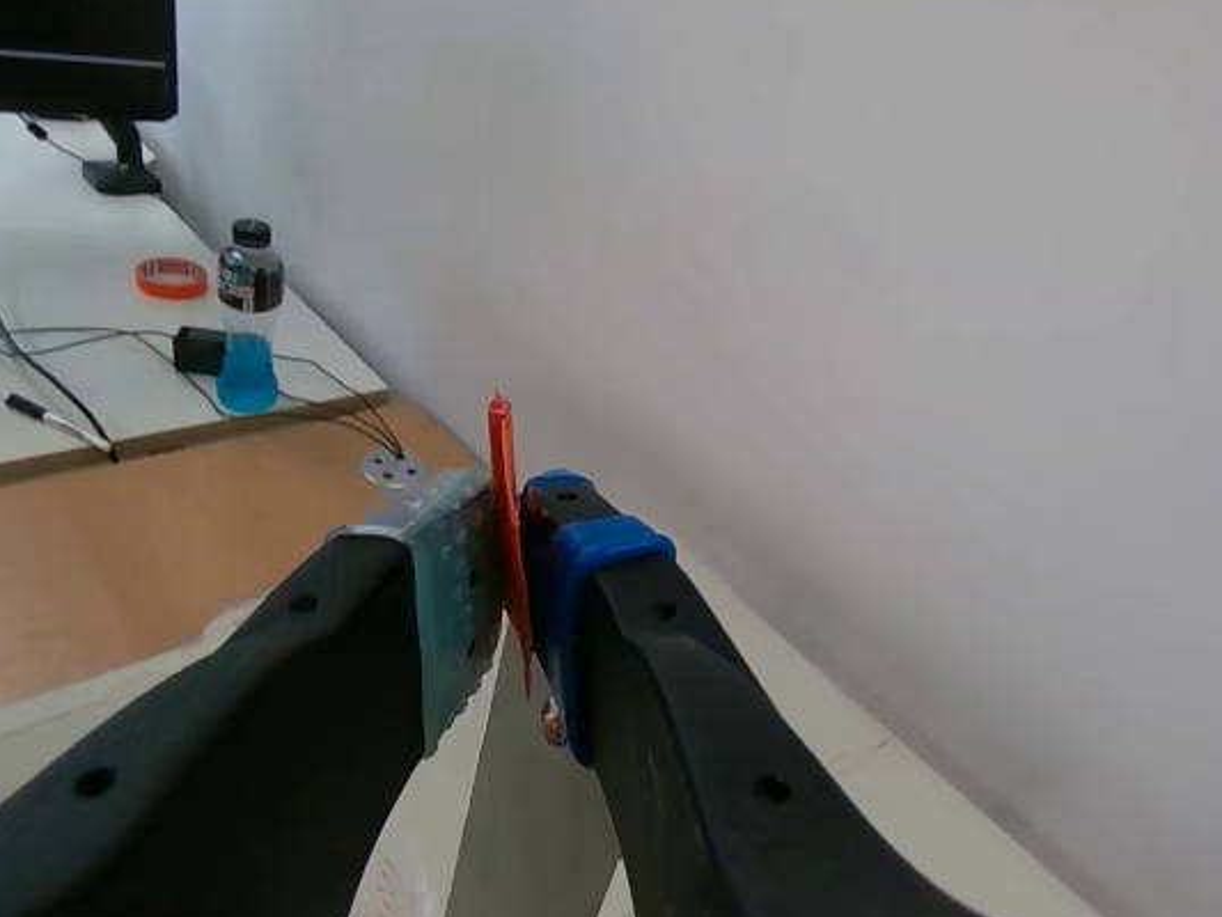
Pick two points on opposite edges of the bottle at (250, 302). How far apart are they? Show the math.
Real span ≈ 22.6 cm
Endpoints: (248, 413), (252, 221)
Span in pixels = √((252 − 248)² + (413 − 221)²) = 192 px
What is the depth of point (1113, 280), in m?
0.553
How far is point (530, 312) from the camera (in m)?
0.962
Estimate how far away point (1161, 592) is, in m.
0.578
